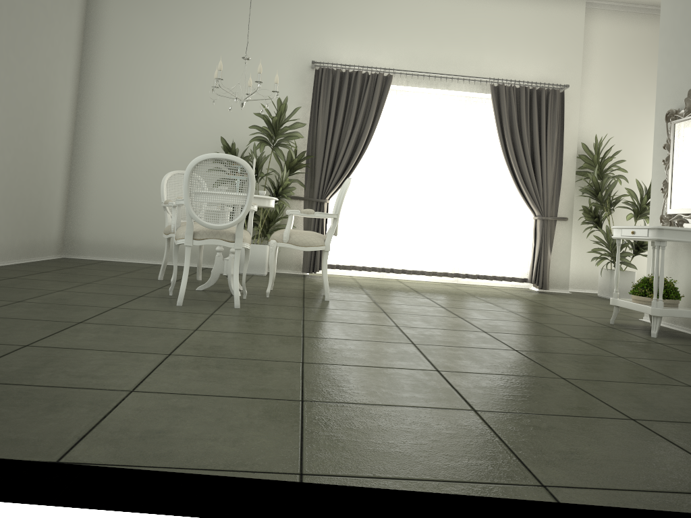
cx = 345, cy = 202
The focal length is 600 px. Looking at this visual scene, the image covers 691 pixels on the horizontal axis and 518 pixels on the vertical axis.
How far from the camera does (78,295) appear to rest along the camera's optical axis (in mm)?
4193

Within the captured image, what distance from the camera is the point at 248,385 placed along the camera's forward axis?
2.23m

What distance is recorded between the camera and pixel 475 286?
7565 millimetres

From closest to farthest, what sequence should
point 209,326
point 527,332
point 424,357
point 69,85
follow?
point 424,357
point 209,326
point 527,332
point 69,85

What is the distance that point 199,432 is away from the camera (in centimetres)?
170

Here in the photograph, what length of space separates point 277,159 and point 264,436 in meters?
5.63

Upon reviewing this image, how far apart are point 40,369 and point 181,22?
611cm

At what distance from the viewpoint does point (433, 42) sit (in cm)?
773

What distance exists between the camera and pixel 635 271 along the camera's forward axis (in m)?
8.11

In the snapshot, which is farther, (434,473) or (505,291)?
(505,291)

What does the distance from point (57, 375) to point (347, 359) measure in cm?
124

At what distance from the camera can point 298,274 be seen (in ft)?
24.5

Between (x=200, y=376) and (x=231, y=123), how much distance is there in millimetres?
5543

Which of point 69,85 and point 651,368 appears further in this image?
point 69,85

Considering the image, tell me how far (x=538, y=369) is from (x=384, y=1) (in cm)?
592

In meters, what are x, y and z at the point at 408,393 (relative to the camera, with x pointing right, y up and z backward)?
(0.24, -0.73, -2.28)

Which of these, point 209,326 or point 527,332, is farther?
point 527,332

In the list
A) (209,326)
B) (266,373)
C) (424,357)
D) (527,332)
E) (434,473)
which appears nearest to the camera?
(434,473)

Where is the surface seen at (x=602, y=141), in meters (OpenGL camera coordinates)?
(3.32, 0.79, -7.70)

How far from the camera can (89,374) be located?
2209 millimetres

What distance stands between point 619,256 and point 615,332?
2.44 feet

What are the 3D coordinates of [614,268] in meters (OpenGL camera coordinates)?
(3.65, -0.90, -8.08)

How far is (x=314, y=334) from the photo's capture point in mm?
3368
